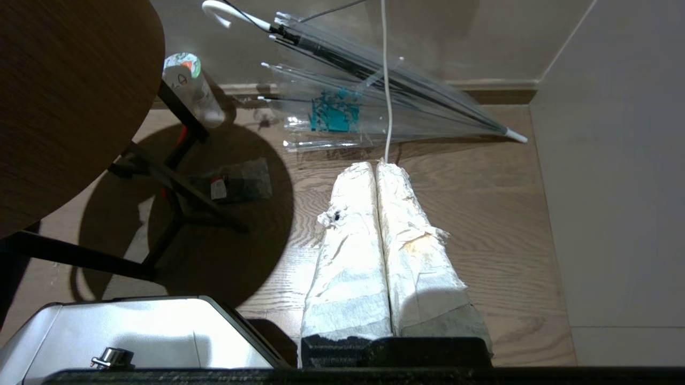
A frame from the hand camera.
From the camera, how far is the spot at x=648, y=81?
Looks like 472 mm.
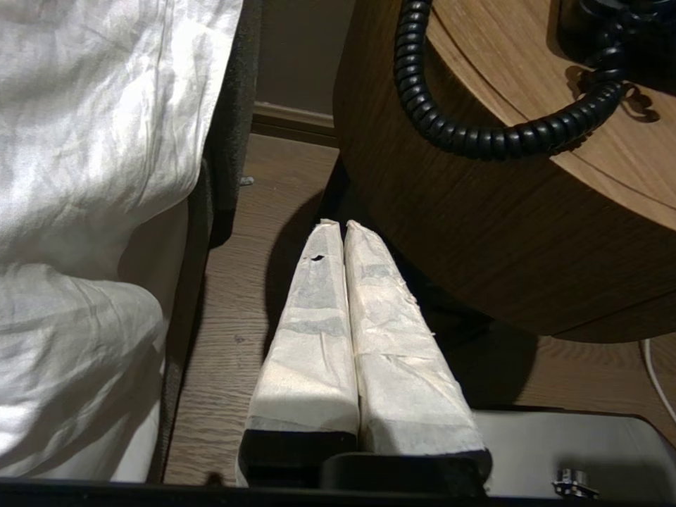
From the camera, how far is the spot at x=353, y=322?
Looks like 96 mm.
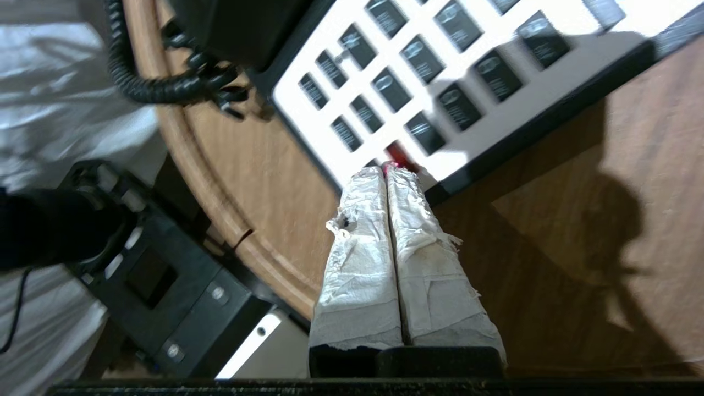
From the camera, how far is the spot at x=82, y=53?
Looks like 356 mm.
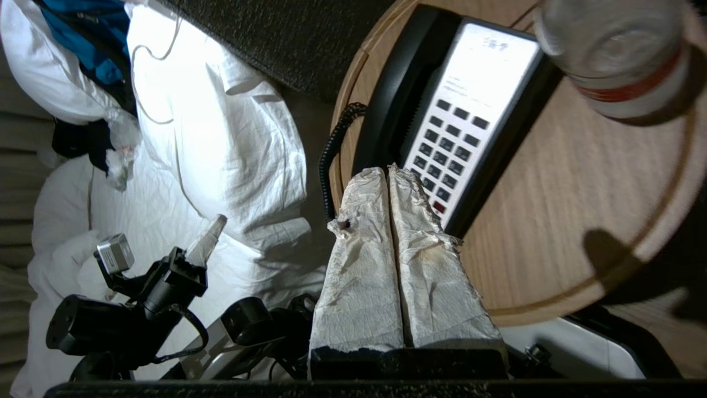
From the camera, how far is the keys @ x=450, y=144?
Looks like 349 mm.
